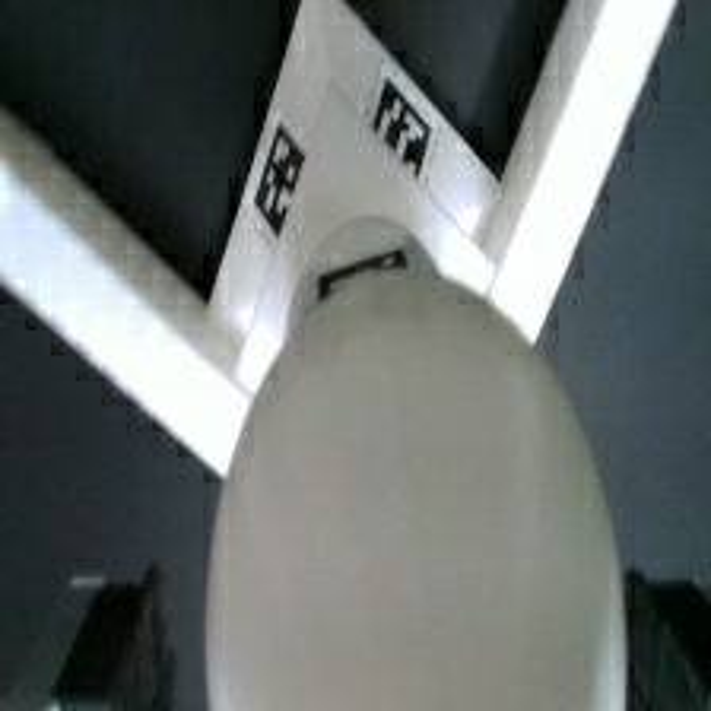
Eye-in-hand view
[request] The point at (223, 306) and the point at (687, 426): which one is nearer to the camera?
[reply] The point at (223, 306).
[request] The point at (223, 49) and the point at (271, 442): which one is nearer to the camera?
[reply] The point at (271, 442).
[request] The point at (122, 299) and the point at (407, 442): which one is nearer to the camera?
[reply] The point at (407, 442).
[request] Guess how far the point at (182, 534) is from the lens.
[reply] Roughly 22.2cm.
